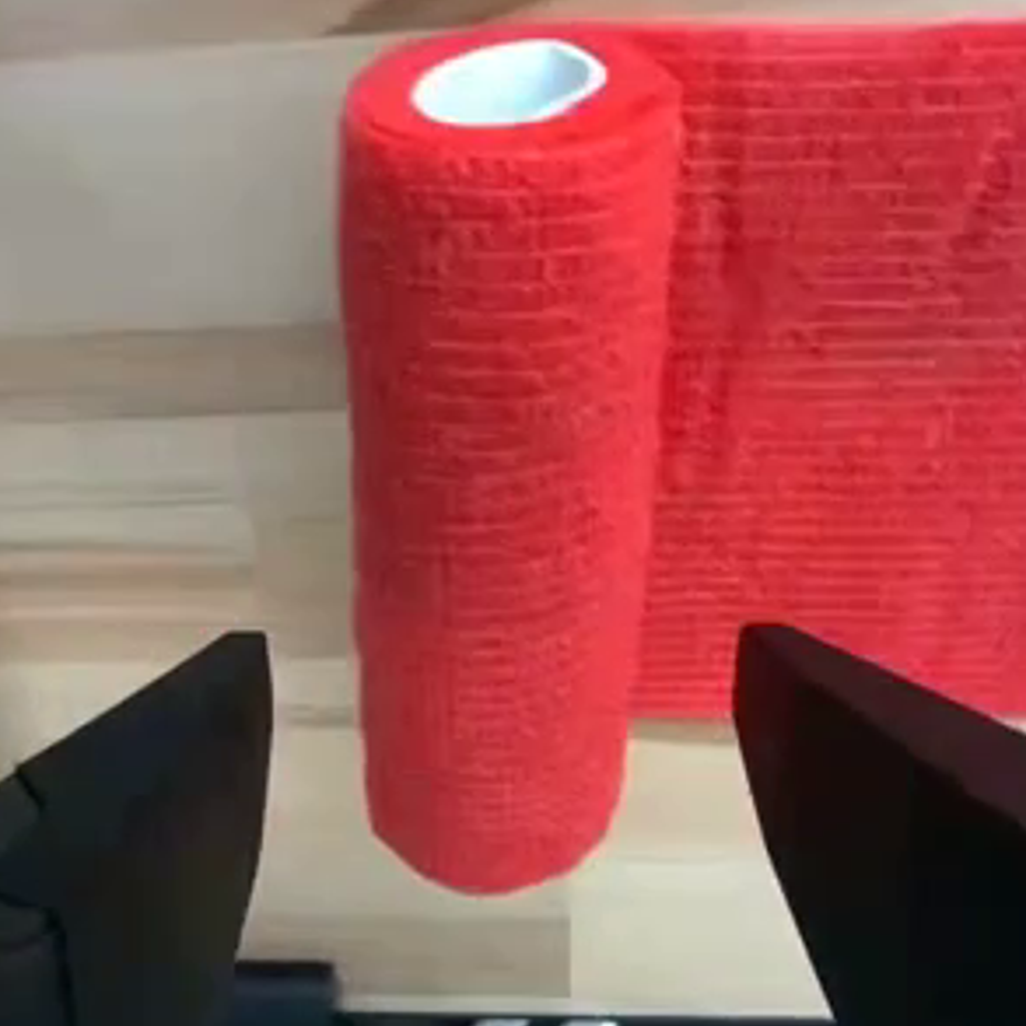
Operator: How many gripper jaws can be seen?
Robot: There are two gripper jaws in view.
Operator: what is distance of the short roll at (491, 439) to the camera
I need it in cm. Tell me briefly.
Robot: 10.7 centimetres, roughly.
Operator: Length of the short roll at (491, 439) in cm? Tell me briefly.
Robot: Somewhere around 9.8 centimetres.
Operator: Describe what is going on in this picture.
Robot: A partly unrolled roll of crinkly red material lies on a pale wooden surface. The loose part stretches off to the right, and the gripper reaches in from the bottom of the view.
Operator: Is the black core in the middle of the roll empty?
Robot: The core is white, not black.
